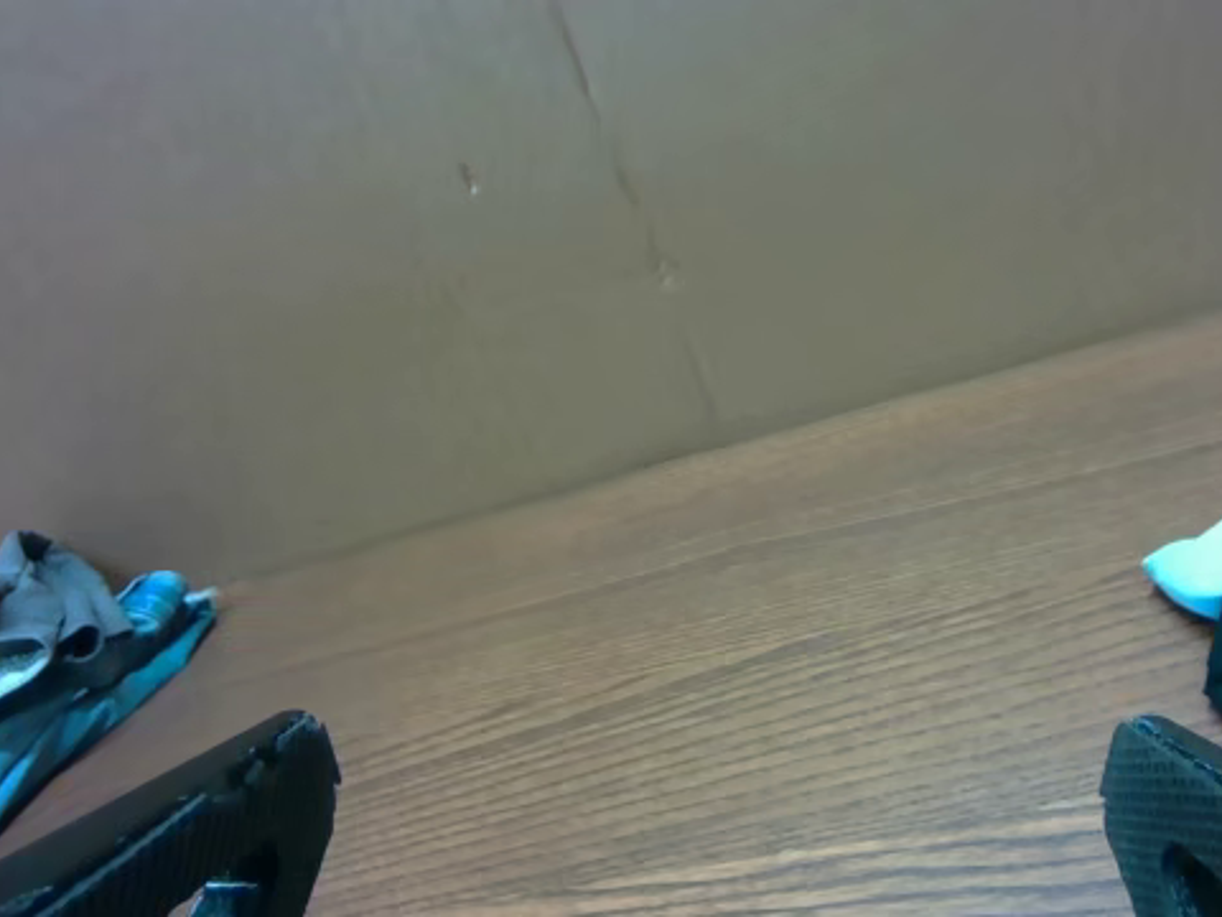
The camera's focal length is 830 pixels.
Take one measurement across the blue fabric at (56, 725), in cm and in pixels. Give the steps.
True span ≈ 5.6 cm
Edge pixels: (25, 690), (80, 751)
Span in the image = √((80 − 25)² + (751 − 690)²) = 82 px
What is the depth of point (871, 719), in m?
0.348
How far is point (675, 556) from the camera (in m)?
0.525
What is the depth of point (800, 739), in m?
0.351
